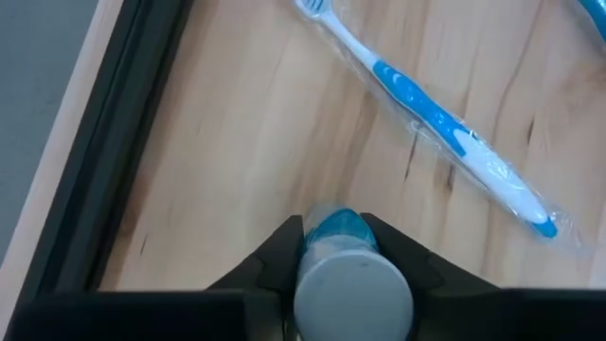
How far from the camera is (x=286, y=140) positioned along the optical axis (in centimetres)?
14.6

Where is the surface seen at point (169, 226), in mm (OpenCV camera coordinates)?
(-62, 25, 141)

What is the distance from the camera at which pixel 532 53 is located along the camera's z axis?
15.5 cm

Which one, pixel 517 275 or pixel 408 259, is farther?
pixel 517 275

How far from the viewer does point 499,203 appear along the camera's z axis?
5.81 inches

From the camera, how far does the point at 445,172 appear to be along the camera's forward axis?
14.8 centimetres

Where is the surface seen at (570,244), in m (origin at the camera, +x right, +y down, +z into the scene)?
(0.129, 0.035, 0.148)

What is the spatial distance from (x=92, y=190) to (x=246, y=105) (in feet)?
0.250

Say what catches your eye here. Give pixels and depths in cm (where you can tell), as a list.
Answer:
- small blue bottle (340, 230)
- blue toothbrush (426, 117): 14.4 cm

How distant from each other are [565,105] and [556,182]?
0.040 metres

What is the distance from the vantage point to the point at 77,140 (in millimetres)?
127

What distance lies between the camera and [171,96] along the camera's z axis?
5.76 inches

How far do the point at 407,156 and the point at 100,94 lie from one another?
0.140 metres

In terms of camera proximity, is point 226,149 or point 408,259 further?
point 226,149

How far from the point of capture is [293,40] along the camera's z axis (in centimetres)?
15.0

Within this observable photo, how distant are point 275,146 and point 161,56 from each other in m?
0.066

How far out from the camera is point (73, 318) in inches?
1.38
